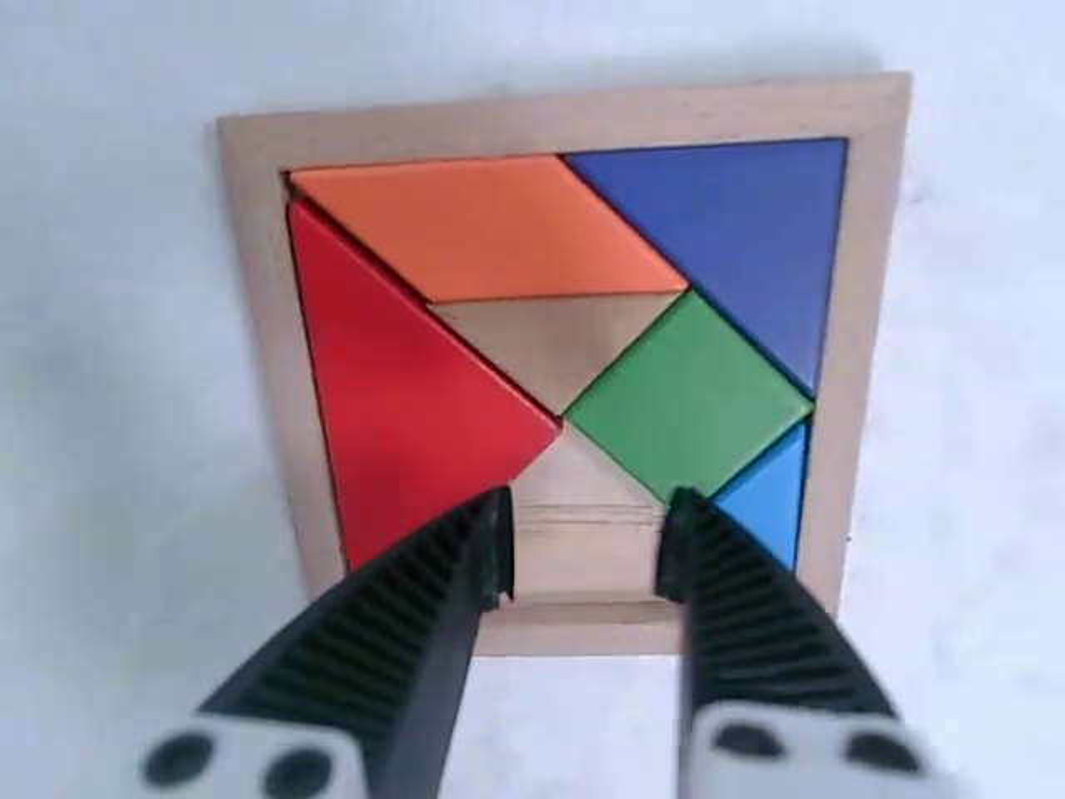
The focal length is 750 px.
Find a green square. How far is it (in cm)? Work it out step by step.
Location: (686, 408)
Edge pixels: (627, 470), (751, 347)
Apparent span = √((751 − 627)² + (470 − 347)²) = 175 px
True span ≈ 3.4 cm
Depth = focal length × true span / apparent span = 750 × 3.4 / 175 = 14.6 cm
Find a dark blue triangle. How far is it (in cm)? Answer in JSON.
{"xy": [741, 215], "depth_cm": 13.3}
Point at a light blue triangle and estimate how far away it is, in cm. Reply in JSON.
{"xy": [762, 498], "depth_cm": 15.3}
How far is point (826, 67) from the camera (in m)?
0.13
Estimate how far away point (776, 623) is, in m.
0.10
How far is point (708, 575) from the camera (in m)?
0.11
